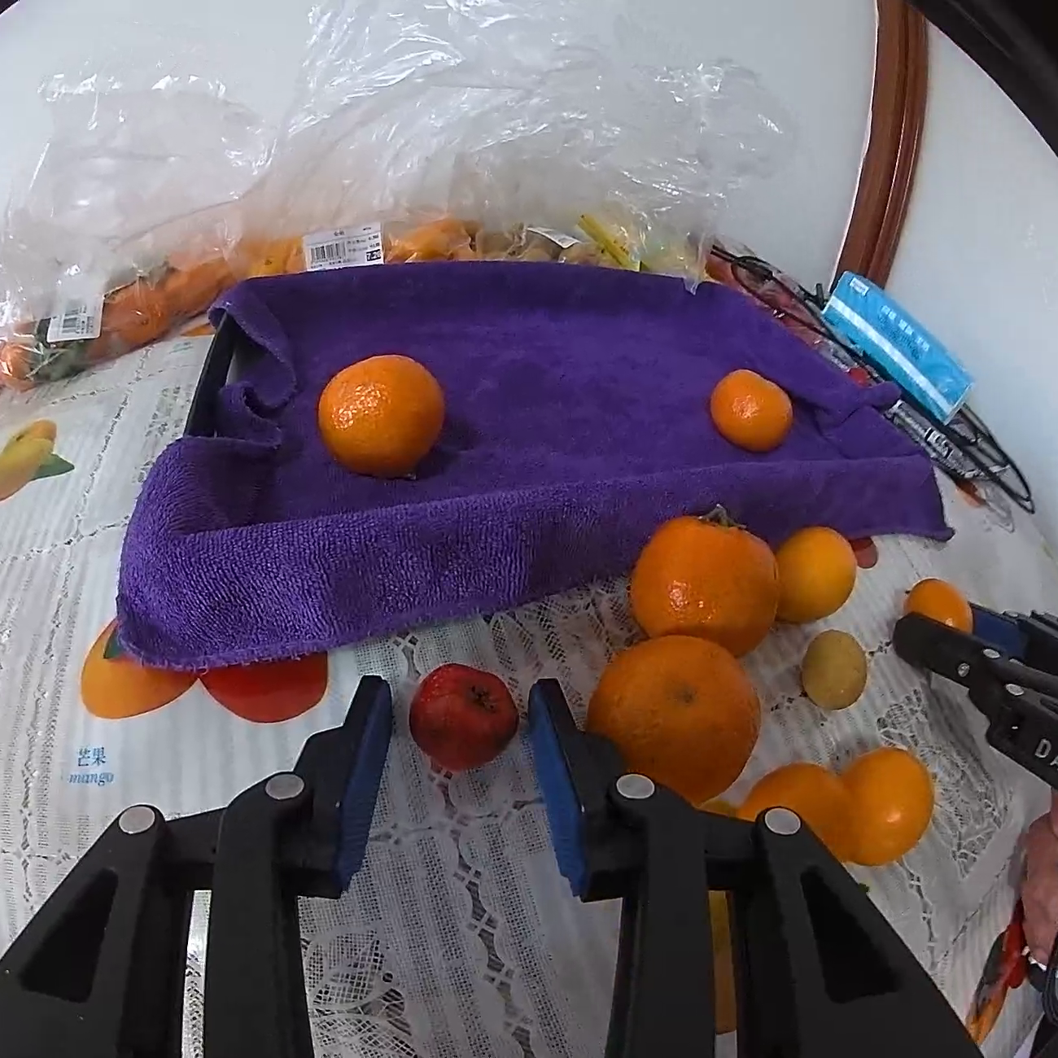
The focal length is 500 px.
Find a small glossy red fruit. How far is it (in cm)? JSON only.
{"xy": [464, 726], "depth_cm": 10.5}
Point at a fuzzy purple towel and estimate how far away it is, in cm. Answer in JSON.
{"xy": [550, 455], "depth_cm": 18.7}
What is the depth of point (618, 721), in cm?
9.9
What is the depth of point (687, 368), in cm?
25.4
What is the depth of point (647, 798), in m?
0.07
